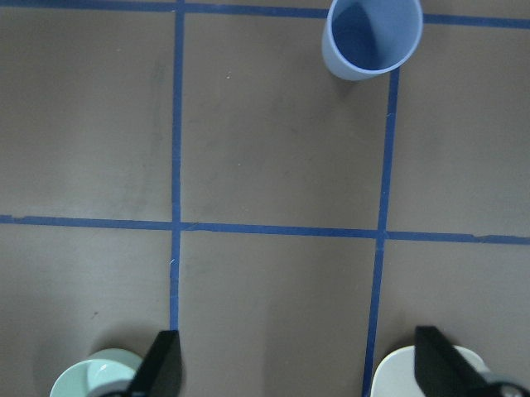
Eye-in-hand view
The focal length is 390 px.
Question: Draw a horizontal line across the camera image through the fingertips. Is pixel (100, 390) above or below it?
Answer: Below.

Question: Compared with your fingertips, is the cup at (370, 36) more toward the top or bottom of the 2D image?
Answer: Top.

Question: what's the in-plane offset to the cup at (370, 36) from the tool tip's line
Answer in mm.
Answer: Right 95 millimetres and up 198 millimetres.

